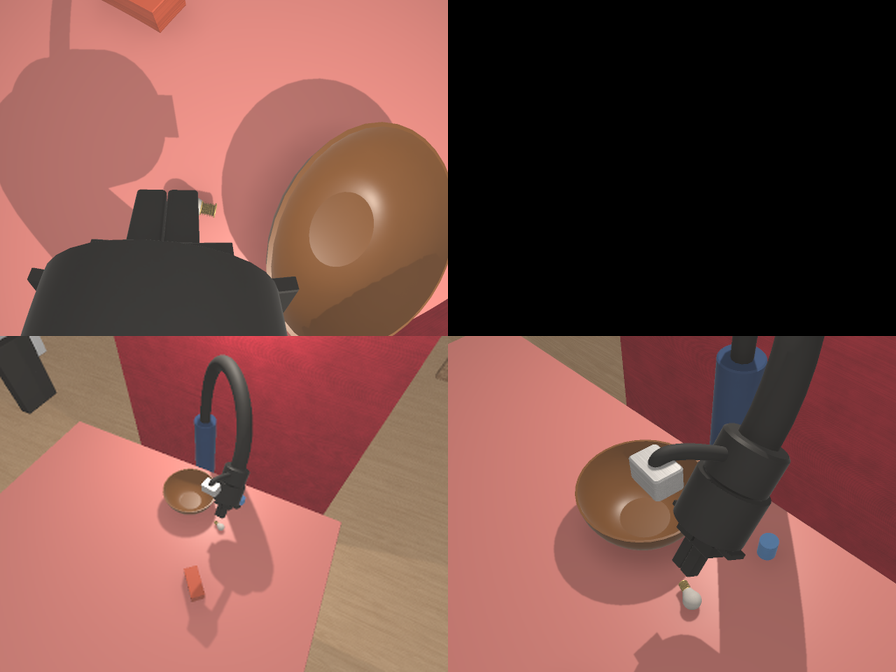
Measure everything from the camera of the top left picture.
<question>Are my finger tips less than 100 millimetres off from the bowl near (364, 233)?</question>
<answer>No.</answer>
